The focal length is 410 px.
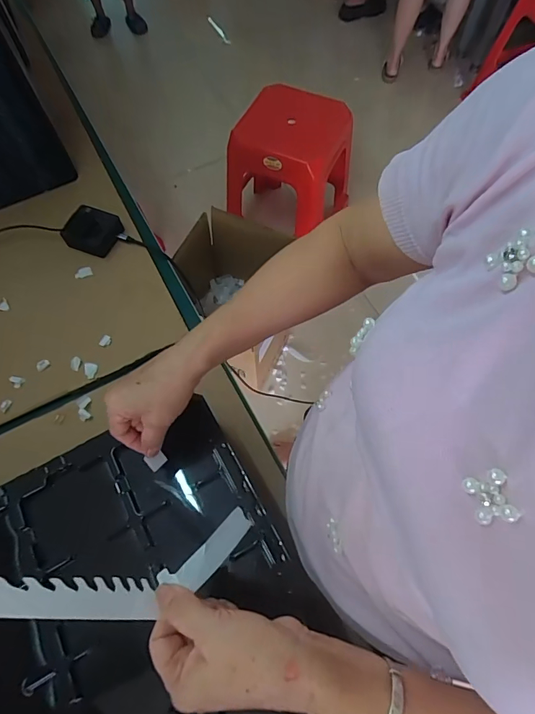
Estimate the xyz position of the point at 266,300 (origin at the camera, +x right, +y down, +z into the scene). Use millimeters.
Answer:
(-1, -52, 379)

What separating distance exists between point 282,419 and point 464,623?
44.12 inches

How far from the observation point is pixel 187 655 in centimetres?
27.2

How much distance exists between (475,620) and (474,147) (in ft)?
0.76

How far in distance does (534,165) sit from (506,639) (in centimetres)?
20.9

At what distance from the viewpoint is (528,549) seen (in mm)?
178

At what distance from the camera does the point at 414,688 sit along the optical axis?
0.884ft

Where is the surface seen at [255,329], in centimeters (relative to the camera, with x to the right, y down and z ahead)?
(-1.1, -2.5, 38.4)

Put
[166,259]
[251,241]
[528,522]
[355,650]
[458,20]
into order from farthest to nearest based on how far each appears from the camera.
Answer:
[458,20], [251,241], [166,259], [355,650], [528,522]

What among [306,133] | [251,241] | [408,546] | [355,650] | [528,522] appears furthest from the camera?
[306,133]

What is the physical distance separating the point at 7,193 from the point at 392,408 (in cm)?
85.0

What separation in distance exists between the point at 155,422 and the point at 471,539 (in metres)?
0.27

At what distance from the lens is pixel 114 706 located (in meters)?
0.37

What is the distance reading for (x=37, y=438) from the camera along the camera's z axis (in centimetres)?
58.9

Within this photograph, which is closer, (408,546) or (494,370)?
(494,370)

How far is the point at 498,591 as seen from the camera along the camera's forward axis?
0.19 m

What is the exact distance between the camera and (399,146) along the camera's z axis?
2.04m

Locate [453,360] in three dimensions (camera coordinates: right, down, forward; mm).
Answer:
(92, 2, 205)

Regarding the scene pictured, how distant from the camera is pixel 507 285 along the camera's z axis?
19.0cm

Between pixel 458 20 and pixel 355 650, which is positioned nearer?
pixel 355 650

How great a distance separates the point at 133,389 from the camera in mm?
371

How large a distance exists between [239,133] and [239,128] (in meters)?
0.01

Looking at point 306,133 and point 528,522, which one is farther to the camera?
point 306,133
